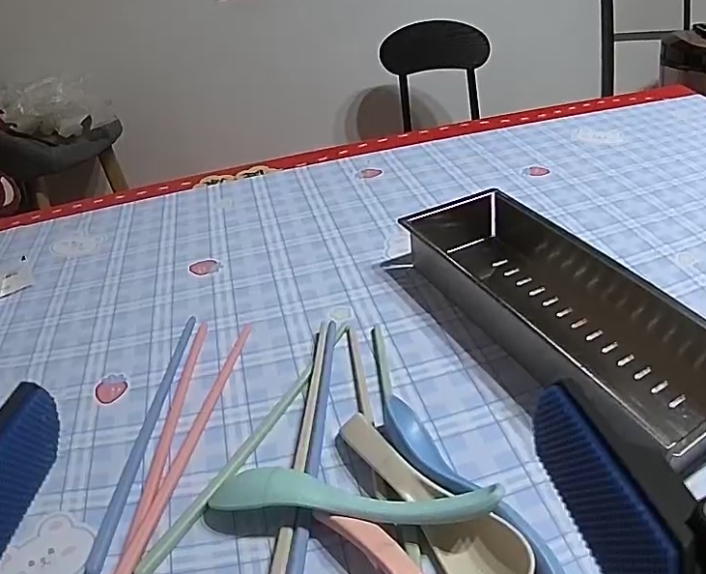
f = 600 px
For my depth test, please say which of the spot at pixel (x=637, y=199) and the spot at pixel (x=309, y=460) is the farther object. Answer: the spot at pixel (x=637, y=199)
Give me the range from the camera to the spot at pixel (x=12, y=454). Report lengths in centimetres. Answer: about 8.8 cm
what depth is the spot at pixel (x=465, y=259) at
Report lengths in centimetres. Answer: about 47.6 cm
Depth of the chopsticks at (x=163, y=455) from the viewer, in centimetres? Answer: about 32.6 cm
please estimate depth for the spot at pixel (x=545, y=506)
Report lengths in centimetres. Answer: about 27.8 cm
